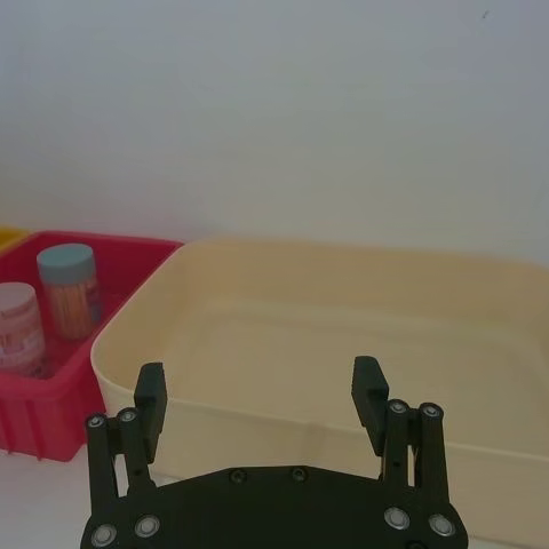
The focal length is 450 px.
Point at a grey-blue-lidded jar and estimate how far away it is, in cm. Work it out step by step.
Location: (66, 265)
Edges: (62, 245), (81, 337)
Size in pixels = sqrt((81 - 62)^2 + (337 - 245)^2) = 94 px
Actual size: about 8.3 cm
Distance from the camera = focal length * actual size / size in pixels = 450 * 8.3 / 94 = 39.7 cm
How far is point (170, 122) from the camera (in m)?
0.41
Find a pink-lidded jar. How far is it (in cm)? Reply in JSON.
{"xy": [2, 311], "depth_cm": 30.5}
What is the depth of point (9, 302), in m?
0.31
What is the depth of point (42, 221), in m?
0.51
